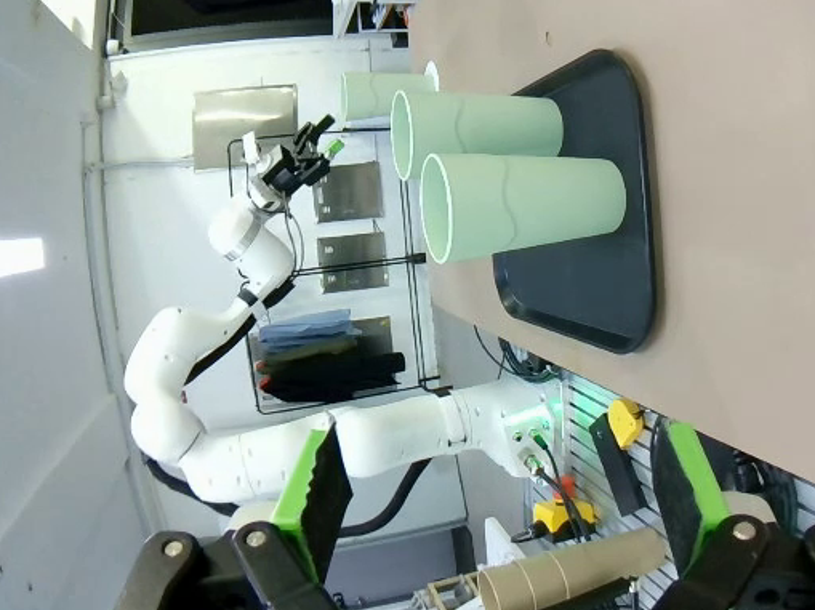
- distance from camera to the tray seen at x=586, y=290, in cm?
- 55.9 centimeters
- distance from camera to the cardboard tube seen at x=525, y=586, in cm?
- 64.8 centimeters
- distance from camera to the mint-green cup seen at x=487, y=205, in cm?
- 42.5 centimeters
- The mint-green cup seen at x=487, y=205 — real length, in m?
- 0.172 meters
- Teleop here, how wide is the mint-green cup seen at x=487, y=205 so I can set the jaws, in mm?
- 71 millimeters
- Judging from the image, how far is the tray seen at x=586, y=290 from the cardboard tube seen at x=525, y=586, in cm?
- 38.1 centimeters
